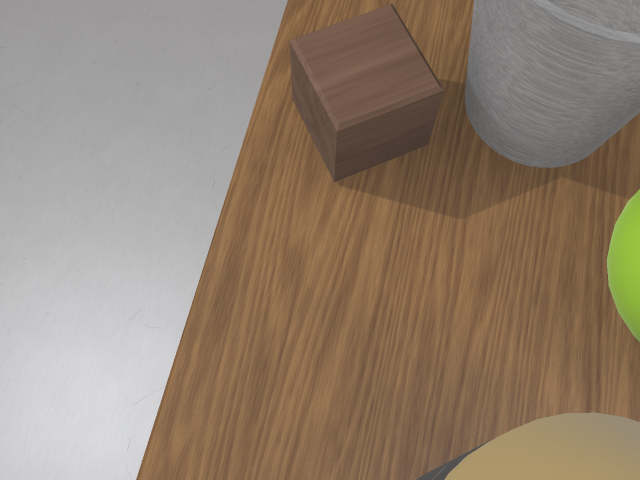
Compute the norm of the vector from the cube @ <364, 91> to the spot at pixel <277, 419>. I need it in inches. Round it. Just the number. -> 4
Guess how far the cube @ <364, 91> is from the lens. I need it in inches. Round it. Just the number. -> 9
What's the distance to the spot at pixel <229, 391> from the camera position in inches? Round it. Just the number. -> 9
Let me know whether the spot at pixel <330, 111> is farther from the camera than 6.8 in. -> yes
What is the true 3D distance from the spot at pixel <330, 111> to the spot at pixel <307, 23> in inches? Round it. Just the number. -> 3
